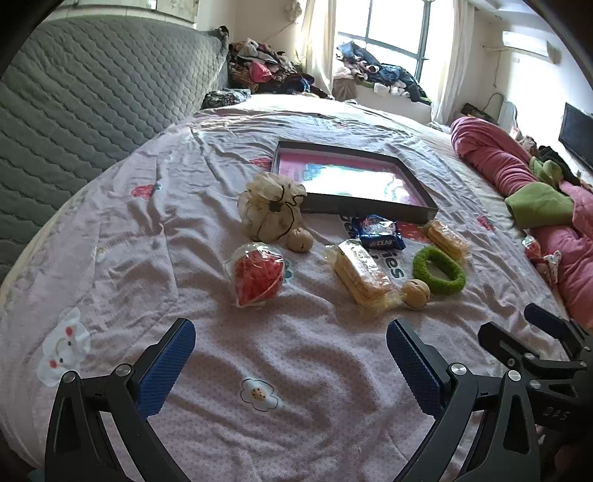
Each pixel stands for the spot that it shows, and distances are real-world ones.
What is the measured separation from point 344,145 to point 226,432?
2.125 feet

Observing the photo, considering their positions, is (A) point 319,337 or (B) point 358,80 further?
(B) point 358,80

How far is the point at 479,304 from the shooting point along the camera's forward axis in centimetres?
23.0

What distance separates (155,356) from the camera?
0.071 m

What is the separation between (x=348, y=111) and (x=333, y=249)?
3.894 ft

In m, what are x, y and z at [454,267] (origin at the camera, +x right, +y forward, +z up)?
(0.216, 0.249, -0.018)

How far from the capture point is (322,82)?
6.245 ft

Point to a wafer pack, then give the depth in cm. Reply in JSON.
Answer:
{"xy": [361, 276], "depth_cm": 22.4}

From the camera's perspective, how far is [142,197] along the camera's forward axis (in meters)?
0.327

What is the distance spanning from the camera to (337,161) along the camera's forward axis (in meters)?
0.498

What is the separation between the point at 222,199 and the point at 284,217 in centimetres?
12.4

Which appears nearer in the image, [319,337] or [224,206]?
[319,337]

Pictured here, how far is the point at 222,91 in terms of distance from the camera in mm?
1066

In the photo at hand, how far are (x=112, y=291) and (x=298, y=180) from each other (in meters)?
0.356

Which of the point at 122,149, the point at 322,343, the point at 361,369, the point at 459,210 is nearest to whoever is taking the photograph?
the point at 361,369

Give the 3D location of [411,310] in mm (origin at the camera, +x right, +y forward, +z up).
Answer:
(130, 222, -62)

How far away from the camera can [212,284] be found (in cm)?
22.9

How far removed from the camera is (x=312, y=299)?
22.7 centimetres

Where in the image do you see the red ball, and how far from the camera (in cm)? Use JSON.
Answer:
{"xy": [258, 274], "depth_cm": 19.6}
